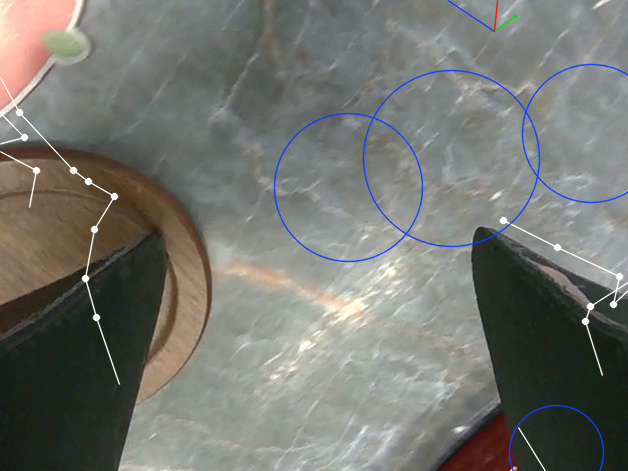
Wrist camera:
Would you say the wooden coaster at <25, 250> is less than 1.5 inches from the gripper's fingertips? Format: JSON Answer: {"answer": false}
